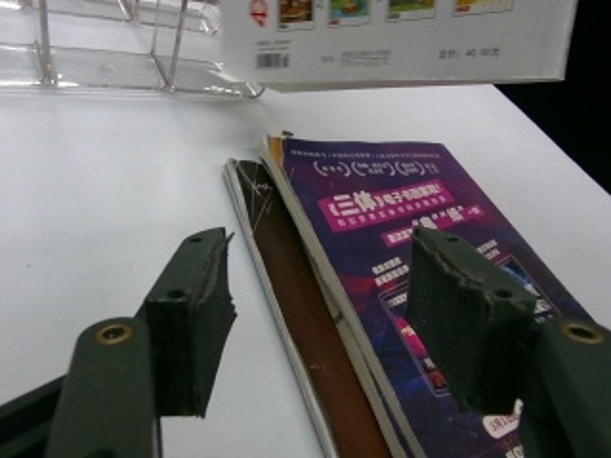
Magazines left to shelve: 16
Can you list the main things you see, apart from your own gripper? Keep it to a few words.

magazines, clear rack, white printed item, white table

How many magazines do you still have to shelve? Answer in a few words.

16 magazines

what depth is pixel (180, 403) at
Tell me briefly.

Estimated at 2.9 inches.

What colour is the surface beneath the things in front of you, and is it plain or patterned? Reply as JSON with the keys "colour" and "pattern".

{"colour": "white", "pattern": "plain"}

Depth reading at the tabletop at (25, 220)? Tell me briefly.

Roughly 7.8 inches.

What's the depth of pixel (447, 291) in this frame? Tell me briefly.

Approximately 3.4 inches.

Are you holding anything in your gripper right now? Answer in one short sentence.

No, my gripper is open and isn't holding anything.

